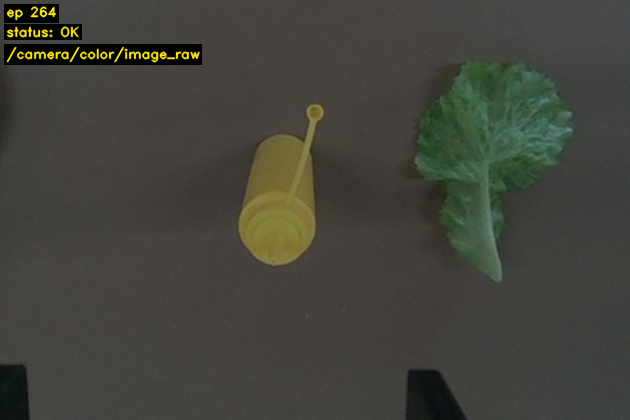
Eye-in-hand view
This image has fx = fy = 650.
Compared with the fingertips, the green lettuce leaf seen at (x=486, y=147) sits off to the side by 185 mm right.
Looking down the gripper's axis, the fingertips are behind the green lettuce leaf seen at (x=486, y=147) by 341 mm.
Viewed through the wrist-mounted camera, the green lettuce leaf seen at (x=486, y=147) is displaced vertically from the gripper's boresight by 22 mm up.
